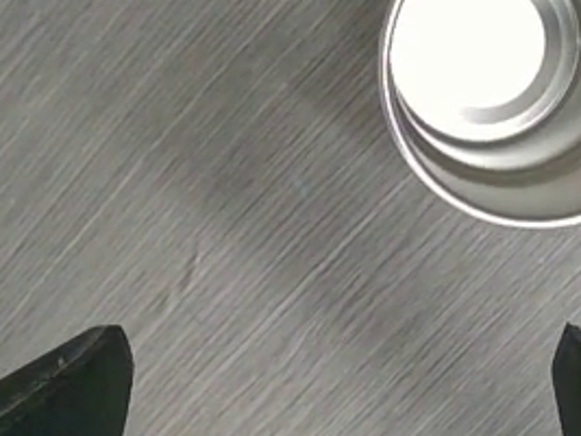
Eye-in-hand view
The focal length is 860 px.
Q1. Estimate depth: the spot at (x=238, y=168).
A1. 11.4 inches.

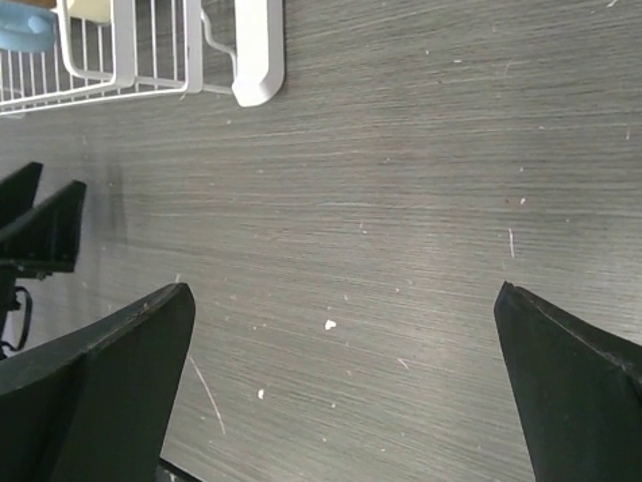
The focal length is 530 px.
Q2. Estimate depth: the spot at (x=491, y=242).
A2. 12.1 inches.

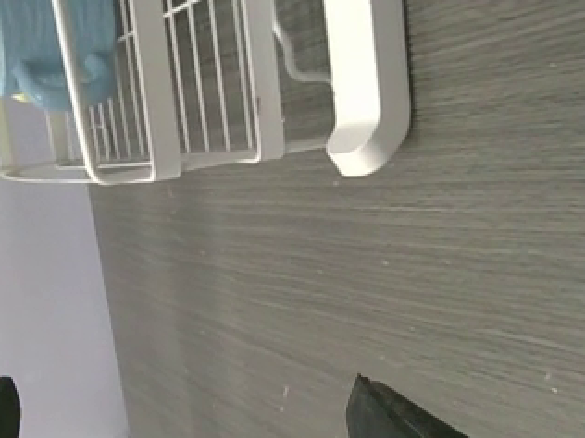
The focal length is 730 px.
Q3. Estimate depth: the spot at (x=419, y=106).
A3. 13.3 inches.

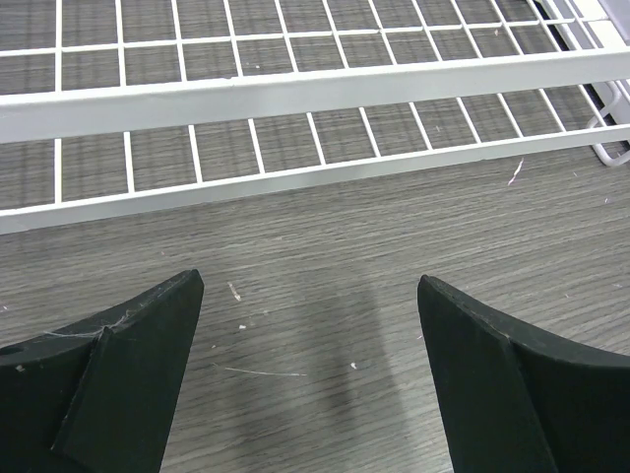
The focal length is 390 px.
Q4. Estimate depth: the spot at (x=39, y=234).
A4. 7.2 inches.

